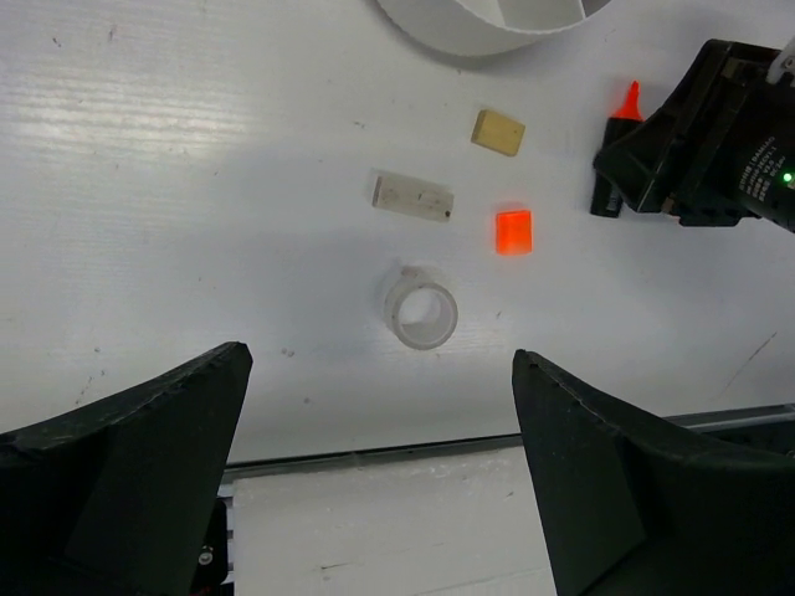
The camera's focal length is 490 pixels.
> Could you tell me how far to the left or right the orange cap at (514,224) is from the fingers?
9.1 centimeters to the right
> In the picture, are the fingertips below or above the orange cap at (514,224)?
below
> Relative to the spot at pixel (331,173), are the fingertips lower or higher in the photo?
lower
